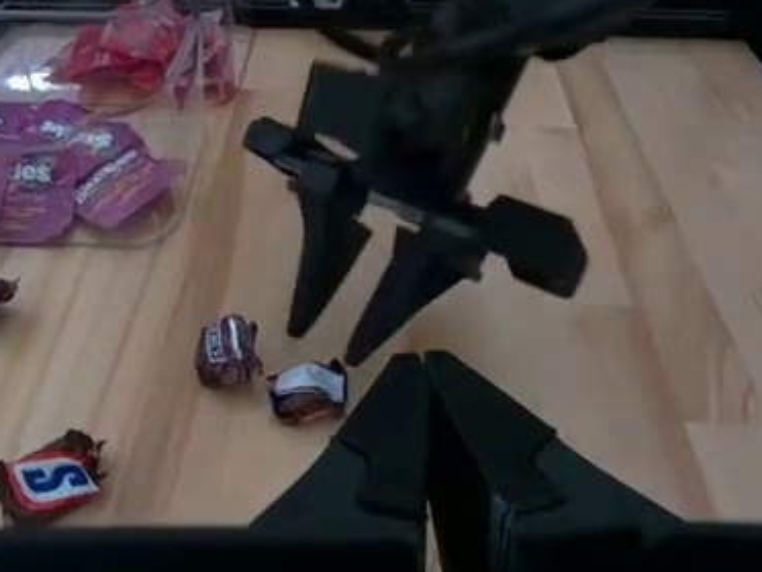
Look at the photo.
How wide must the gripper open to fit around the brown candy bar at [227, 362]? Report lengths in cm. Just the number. 3.1
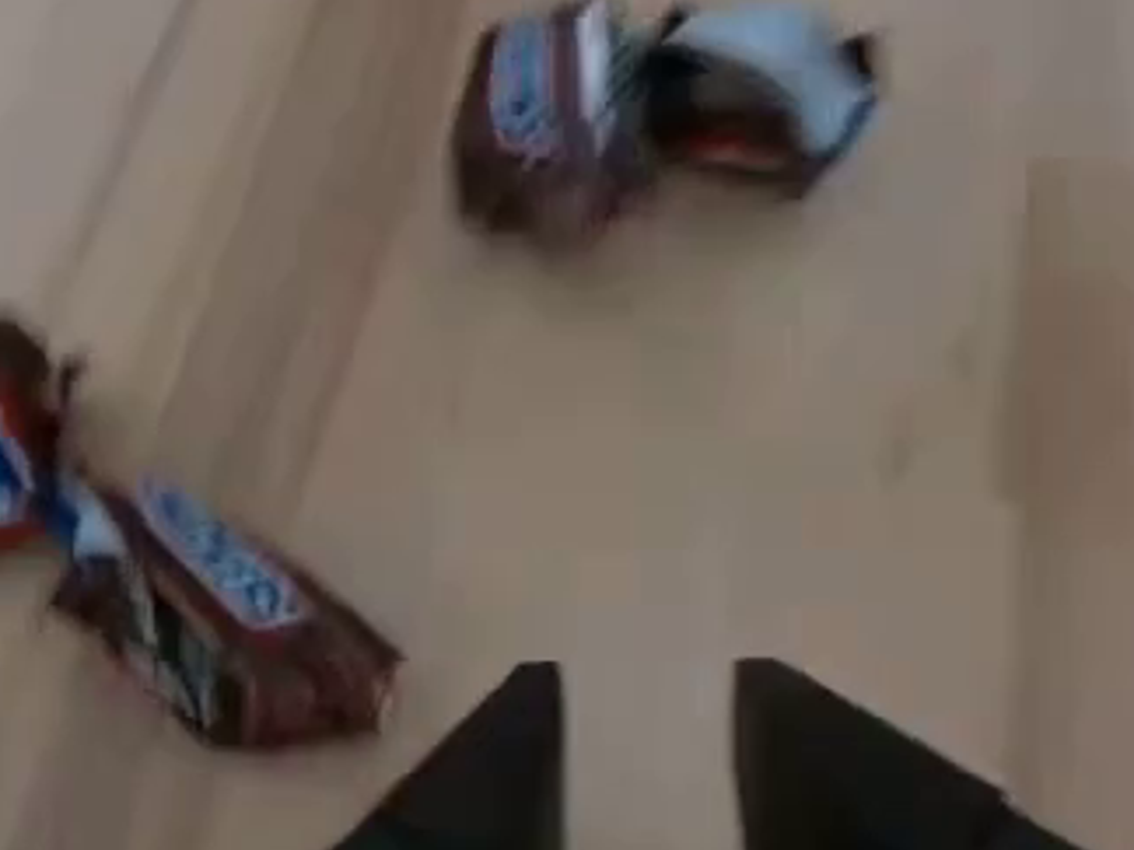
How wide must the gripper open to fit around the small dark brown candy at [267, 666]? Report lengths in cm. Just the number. 2.6
